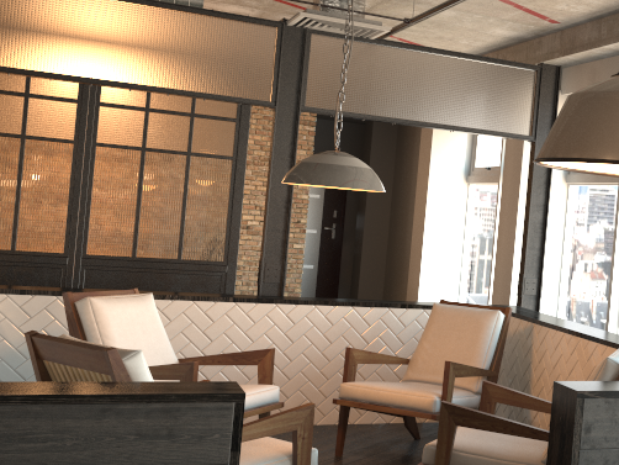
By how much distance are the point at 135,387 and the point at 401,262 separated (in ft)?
33.8

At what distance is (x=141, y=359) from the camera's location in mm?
4165

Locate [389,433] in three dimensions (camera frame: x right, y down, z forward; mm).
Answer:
(505, 1321, 7031)

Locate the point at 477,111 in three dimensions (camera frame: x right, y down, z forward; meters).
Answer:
(1.25, -0.95, 8.17)

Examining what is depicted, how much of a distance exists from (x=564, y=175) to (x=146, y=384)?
20.0ft

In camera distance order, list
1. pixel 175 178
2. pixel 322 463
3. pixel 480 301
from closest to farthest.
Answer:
pixel 322 463 → pixel 175 178 → pixel 480 301

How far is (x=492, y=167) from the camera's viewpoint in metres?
11.3

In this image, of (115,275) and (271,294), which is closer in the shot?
(271,294)

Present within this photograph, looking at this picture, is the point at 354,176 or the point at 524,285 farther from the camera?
the point at 524,285

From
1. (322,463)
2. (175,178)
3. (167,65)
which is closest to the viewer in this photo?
(322,463)

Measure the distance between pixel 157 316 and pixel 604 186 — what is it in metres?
3.88

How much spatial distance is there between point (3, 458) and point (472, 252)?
851cm

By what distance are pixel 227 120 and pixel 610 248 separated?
3190 millimetres

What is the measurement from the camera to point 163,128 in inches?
347

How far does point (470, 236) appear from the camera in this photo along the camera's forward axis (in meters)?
11.8

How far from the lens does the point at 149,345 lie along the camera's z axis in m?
6.23

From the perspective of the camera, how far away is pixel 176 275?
350 inches

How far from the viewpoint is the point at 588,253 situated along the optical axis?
8.70 m

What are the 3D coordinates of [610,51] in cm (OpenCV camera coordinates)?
(225, -145, 789)

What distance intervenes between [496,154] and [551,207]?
7.18 ft

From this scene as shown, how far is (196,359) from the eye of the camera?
20.9ft

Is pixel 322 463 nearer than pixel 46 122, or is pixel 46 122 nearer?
pixel 322 463

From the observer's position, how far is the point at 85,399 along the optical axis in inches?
142
